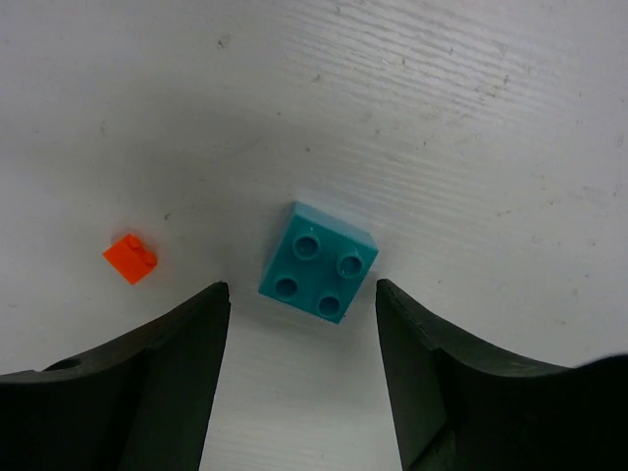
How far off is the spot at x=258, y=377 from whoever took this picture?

~16.8 centimeters

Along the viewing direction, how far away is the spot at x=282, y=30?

~12.6 centimeters

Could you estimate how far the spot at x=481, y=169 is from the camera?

~14.3 centimeters

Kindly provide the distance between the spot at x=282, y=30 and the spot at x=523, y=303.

~14.2 centimeters

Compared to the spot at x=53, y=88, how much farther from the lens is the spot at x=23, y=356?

~3.2 centimeters

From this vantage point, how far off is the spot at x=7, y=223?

~14.2 centimeters

